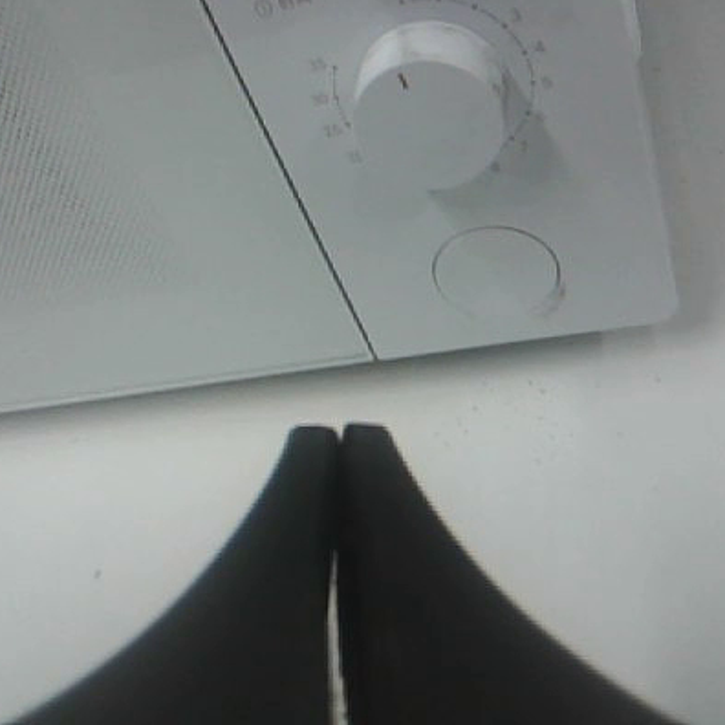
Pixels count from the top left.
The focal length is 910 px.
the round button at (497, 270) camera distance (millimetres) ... 256
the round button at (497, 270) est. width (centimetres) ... 3
